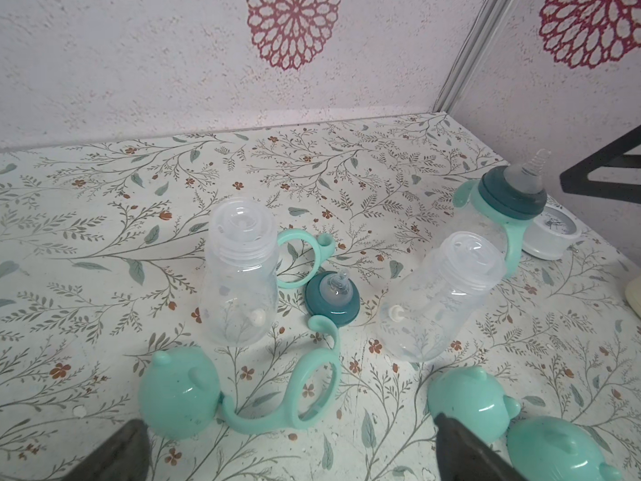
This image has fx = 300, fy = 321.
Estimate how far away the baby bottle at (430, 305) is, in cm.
27.8
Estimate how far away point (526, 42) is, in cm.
62.7
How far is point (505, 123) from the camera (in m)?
0.700
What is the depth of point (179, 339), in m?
0.301
